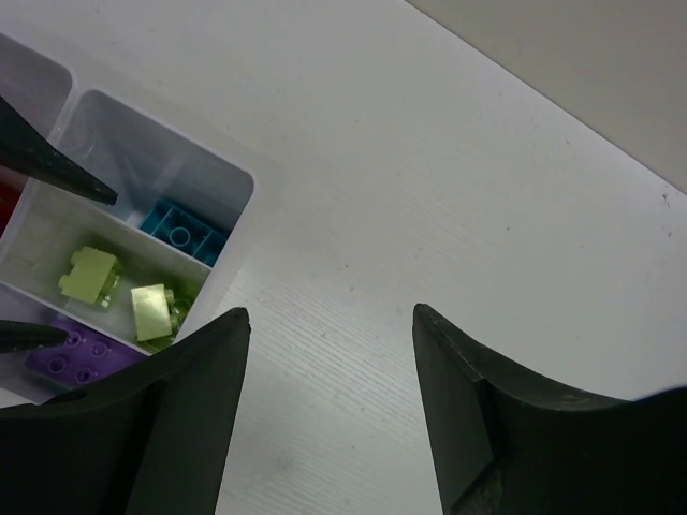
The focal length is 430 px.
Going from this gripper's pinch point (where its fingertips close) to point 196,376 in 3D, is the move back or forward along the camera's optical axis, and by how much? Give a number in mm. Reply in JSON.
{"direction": "back", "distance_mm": 51}

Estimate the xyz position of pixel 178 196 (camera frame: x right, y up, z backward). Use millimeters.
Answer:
(-110, 42, -278)

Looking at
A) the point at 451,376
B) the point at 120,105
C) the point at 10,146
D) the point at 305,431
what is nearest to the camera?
the point at 451,376

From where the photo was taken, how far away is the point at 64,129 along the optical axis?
20.1 cm

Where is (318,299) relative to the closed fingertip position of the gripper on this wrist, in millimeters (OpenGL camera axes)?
(-17, -12, -189)

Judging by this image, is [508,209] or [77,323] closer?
[77,323]

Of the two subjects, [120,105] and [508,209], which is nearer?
[120,105]

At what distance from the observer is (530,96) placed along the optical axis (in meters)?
0.45

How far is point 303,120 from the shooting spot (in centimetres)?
37.6

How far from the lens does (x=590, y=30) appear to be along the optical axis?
0.37 metres

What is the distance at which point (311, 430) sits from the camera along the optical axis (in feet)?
1.02

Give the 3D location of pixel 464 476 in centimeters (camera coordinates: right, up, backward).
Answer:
(2.4, -4.5, -8.7)

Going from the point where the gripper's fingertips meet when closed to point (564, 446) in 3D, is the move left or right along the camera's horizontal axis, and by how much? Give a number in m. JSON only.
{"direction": "right", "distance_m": 0.031}

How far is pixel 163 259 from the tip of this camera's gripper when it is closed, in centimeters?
13.2

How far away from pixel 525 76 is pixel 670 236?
0.23m

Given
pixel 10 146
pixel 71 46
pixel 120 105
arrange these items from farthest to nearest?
1. pixel 71 46
2. pixel 120 105
3. pixel 10 146

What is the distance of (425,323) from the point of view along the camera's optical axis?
0.12 m

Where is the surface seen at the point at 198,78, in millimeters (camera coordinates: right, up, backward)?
(-127, 156, -361)

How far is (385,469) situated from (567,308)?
0.22 m

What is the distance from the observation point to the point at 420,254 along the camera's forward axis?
37.0cm

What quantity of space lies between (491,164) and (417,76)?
114mm

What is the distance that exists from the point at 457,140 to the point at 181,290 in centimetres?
28.9

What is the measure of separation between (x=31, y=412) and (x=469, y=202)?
381 millimetres

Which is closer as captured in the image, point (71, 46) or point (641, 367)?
point (71, 46)

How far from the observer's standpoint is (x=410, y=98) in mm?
411

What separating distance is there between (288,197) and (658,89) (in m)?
0.35

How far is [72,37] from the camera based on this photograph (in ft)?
1.12
